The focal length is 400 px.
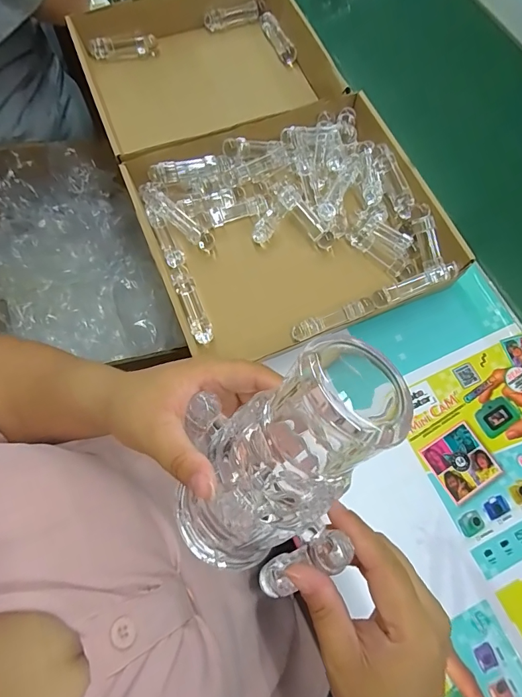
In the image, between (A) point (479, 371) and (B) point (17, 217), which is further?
(B) point (17, 217)

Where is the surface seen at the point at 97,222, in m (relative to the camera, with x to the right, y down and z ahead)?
(-0.266, -0.208, 0.665)

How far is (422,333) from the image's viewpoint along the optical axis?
1.499 feet

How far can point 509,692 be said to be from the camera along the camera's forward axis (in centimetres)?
34.7

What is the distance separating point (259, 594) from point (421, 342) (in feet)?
1.056

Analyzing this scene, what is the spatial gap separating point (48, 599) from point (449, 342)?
425 millimetres

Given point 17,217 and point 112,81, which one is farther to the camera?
point 17,217

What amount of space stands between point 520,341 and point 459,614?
0.937 ft

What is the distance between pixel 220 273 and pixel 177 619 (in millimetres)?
350

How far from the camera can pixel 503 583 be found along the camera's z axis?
1.222ft

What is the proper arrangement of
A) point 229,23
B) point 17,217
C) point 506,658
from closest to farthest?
1. point 506,658
2. point 229,23
3. point 17,217

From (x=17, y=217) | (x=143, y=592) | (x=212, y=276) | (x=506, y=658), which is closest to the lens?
(x=143, y=592)

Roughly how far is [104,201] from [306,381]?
736 millimetres

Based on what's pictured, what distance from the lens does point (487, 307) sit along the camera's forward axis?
1.507 ft

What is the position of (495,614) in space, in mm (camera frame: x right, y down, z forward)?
(212, 239, 363)

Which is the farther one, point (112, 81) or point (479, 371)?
point (112, 81)

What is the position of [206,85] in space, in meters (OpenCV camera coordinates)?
(-0.087, -0.429, 0.651)

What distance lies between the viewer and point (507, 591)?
14.60 inches

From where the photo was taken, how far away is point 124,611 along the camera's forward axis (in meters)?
0.243

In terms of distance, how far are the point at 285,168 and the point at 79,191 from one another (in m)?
0.410

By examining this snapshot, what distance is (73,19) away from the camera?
0.554 m

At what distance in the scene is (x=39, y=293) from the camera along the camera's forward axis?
0.712 meters

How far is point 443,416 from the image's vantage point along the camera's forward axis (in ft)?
1.393
